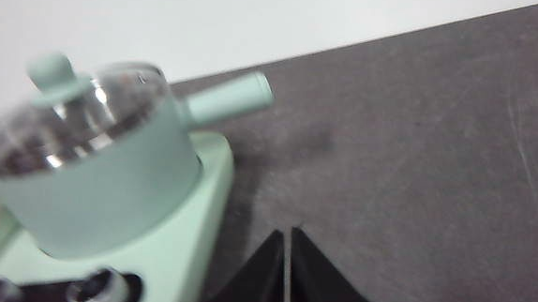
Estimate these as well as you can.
- shift to point the gripper at the knob seen at (x=99, y=295) (cm; positive means right and up): [-12, -11]
- the lid side-to-side offset from the jaws (cm; positive means right): -15
- jaw tips to the lid forward along the gripper's pointing direction (cm): 20
